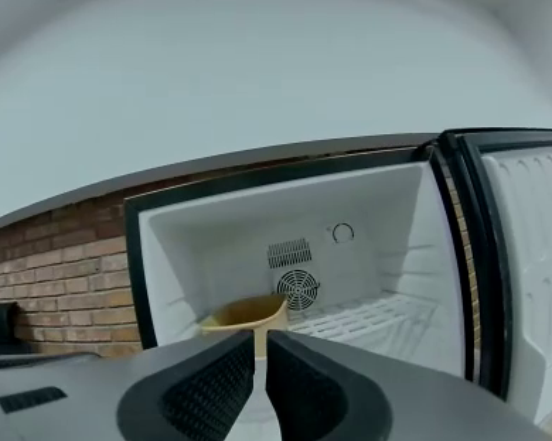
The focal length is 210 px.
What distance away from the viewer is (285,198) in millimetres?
270

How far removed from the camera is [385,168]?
25.7 centimetres

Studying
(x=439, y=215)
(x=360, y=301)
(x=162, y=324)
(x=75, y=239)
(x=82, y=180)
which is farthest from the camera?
(x=75, y=239)

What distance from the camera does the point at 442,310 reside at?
255mm

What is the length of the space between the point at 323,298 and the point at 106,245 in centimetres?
72.0

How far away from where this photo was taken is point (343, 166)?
252mm

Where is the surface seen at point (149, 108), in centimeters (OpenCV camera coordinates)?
(-39.9, -36.5, 57.7)

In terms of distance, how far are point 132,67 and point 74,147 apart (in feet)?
1.203

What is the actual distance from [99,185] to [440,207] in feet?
2.717

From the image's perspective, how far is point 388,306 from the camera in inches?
13.79

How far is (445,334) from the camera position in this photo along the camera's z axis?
0.807 ft

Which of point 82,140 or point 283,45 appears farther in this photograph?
point 283,45

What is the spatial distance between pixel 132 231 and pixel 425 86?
1.094 metres

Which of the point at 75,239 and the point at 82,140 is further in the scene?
the point at 75,239

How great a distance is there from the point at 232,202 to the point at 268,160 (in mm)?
460

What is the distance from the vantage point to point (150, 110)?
57.5 cm

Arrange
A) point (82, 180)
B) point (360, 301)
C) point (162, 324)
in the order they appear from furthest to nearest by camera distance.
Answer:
point (82, 180) → point (360, 301) → point (162, 324)

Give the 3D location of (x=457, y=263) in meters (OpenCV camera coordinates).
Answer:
(0.242, 0.055, 0.237)

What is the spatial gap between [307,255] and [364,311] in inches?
6.23

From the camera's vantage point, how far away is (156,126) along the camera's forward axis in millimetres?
567

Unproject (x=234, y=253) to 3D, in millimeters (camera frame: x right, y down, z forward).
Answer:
(-87, 69, 437)

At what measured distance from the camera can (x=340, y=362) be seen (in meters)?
0.066

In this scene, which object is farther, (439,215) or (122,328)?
(122,328)
